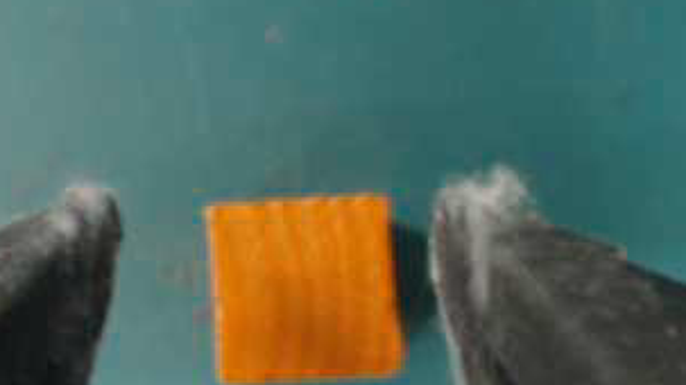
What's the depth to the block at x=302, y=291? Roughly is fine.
19 cm

